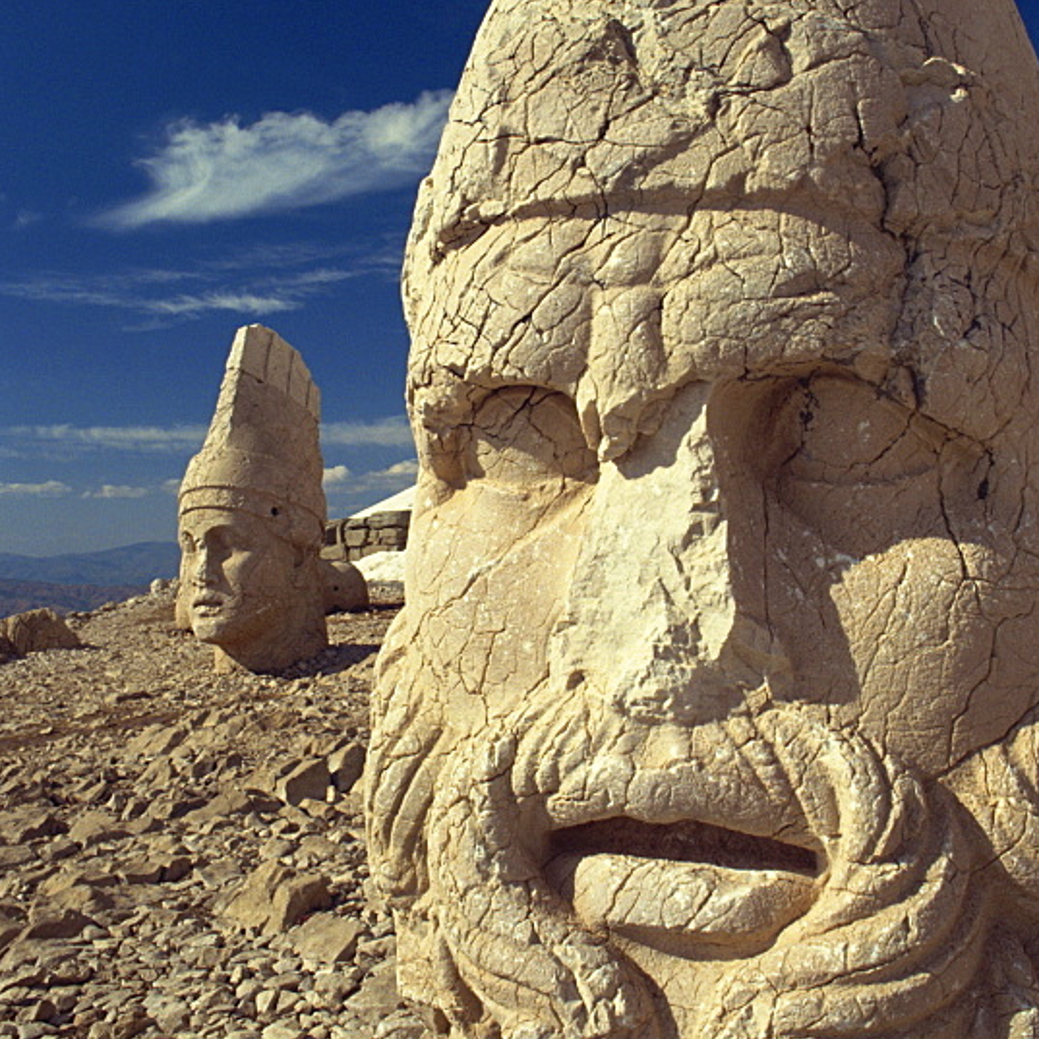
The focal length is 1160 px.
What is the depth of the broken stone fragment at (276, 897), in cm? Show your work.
Opposite edges: (228, 903), (329, 903)
Physical span ≈ 34.4 cm
Apparent span = 329 − 228 = 101 px
Depth = focal length × physical span ÷ apparent span = 1160 × 34.4 ÷ 101 = 395.1 cm
